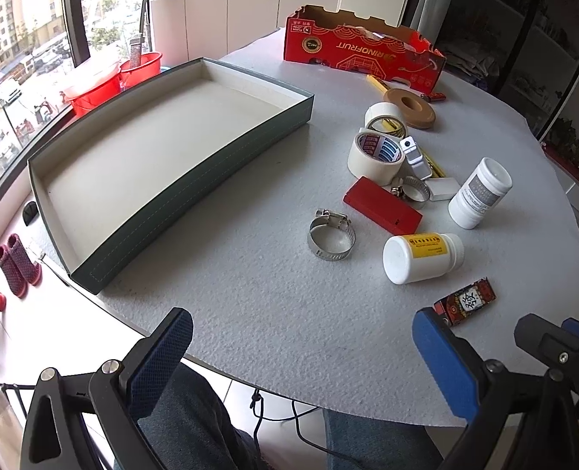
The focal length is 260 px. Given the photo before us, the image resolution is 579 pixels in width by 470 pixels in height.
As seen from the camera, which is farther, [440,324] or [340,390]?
[340,390]

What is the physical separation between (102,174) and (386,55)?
0.463 meters

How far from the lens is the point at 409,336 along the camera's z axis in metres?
0.164

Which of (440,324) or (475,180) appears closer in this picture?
(440,324)

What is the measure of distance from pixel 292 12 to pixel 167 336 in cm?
136.8

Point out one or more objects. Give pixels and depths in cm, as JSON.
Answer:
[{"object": "brown disc", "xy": [409, 102], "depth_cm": 33.0}, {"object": "red flat box", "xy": [383, 210], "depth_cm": 21.1}, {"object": "hose clamp", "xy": [331, 235], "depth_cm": 20.5}, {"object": "shallow green tray", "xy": [189, 196], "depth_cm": 19.6}, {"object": "upright white bottle", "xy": [479, 193], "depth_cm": 18.8}, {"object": "red cardboard fruit box", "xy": [363, 49], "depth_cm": 35.8}]

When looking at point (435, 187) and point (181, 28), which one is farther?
point (181, 28)

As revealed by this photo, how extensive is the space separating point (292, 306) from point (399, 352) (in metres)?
0.083

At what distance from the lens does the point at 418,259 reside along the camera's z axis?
0.527 ft

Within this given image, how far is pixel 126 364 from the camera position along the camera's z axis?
0.217ft

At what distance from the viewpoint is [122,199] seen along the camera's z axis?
0.658 feet

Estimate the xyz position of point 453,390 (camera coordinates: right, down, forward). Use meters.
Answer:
(0.054, 0.053, 0.064)

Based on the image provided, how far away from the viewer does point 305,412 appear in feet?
1.876

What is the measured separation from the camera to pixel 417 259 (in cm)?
16.0

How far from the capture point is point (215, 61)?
305 mm

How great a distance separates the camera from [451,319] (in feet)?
0.529

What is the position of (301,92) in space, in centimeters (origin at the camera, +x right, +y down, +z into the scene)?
(1.2, -16.2, 26.6)

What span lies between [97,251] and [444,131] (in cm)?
44.2
